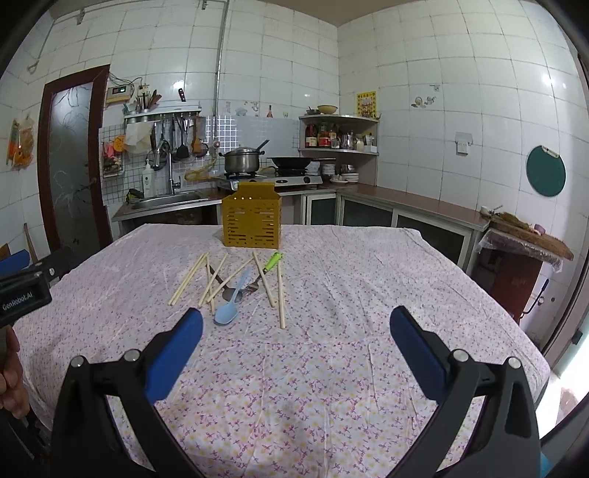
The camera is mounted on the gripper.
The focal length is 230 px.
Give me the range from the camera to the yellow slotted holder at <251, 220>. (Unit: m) 0.58
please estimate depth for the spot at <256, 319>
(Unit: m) 0.33
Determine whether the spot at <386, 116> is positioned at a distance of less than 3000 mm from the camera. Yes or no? yes
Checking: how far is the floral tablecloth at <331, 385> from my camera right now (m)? 0.22
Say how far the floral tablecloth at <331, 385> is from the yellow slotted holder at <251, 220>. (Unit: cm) 45
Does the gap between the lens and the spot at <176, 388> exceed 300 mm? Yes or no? no
